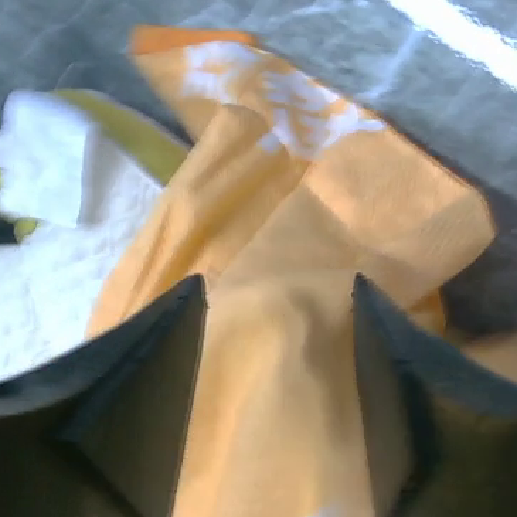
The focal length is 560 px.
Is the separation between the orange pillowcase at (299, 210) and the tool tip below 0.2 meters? Yes
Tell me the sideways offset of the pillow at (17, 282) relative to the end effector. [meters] 0.150 meters to the left
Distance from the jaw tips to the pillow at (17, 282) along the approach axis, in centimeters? 8.9 centimeters
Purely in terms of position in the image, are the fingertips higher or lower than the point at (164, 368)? Higher
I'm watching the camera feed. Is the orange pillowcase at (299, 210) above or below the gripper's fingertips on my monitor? Above
